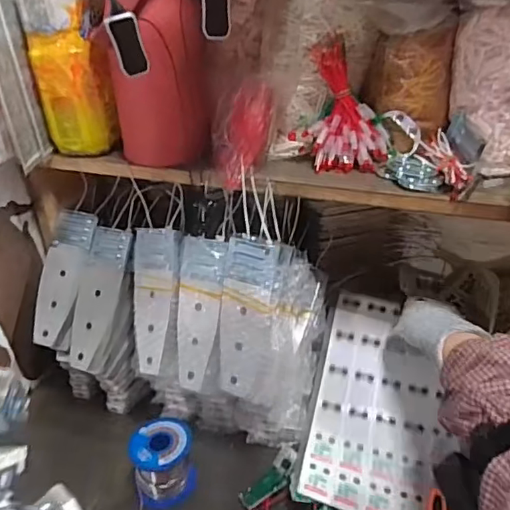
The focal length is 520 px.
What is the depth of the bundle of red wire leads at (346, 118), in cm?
51.5
